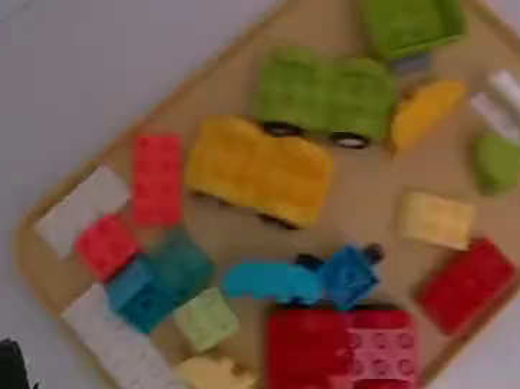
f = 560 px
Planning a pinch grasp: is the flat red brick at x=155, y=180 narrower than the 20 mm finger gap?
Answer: No.
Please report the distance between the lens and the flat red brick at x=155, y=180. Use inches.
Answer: 15.4 in.
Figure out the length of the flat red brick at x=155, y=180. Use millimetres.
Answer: 66 mm.
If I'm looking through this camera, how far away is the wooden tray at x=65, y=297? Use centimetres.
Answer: 37.8 cm.
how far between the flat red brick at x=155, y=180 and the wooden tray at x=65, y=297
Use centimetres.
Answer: 10.0 cm.
